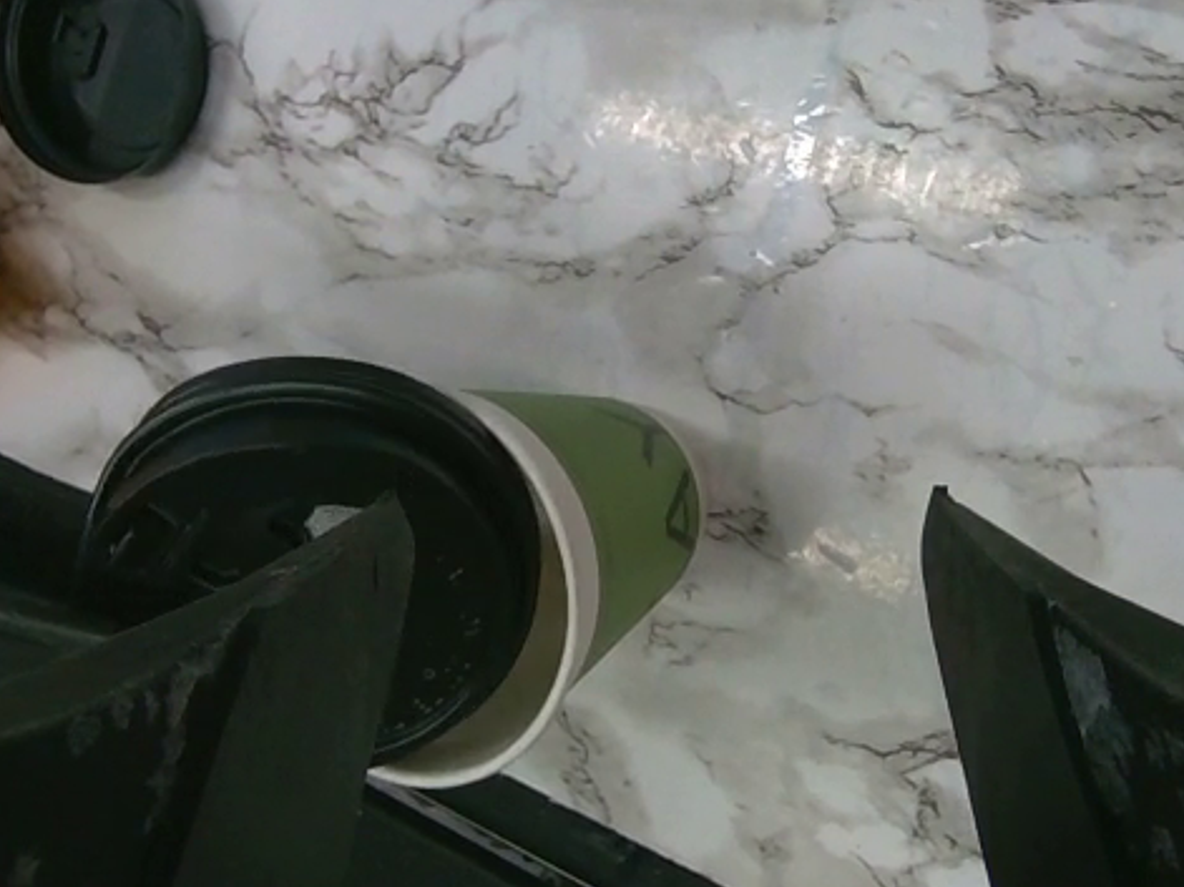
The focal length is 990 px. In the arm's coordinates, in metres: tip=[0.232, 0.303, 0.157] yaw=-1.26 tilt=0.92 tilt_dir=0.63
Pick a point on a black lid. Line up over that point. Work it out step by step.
Black lid: pixel (89, 31)
Where the gripper would land: (871, 462)
Gap right in the picture ≈ -0.291 m
Gap up in the picture ≈ 0.157 m
Picture right, in the arm's axes = (cos(yaw), sin(yaw)) = (cos(-1.26), sin(-1.26)) = (0.306, -0.952)
Picture up, in the arm's axes = (-sin(yaw), cos(yaw)) = (0.952, 0.306)
Move = gap right × picture right + gap up × picture up = -0.291 × (0.306, -0.952) + 0.157 × (0.952, 0.306) = (0.060, 0.325) m
Goal = tip + move = (0.232, 0.303) + (0.060, 0.325) = (0.292, 0.628) m
Length of the move = √(0.060² + 0.325²) = 0.330 m
Lined up already (within 0.02 m)? 0.330 ≥ 0.02, so no
